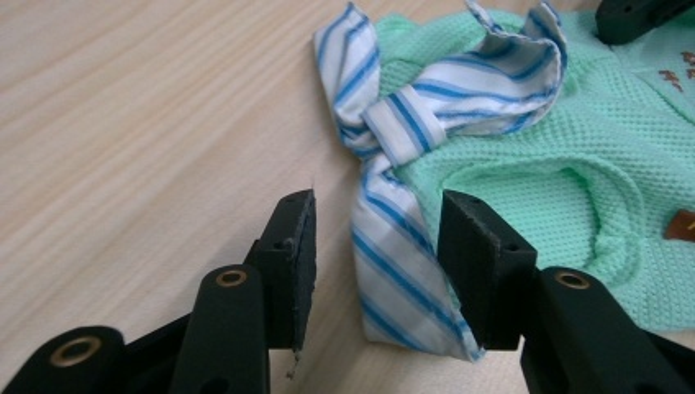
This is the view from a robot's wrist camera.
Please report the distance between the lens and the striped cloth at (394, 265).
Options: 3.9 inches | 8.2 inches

3.9 inches

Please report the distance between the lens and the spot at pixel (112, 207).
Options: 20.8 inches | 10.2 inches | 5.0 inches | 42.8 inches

5.0 inches

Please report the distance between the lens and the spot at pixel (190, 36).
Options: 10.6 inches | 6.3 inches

6.3 inches

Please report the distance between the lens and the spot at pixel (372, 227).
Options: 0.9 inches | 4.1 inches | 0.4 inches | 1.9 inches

4.1 inches

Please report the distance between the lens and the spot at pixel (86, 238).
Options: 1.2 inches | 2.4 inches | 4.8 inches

4.8 inches

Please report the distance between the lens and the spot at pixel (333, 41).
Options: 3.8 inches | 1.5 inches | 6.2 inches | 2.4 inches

6.2 inches

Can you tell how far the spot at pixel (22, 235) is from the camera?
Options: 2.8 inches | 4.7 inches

4.7 inches

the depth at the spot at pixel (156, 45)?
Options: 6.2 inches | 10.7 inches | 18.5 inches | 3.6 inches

6.2 inches

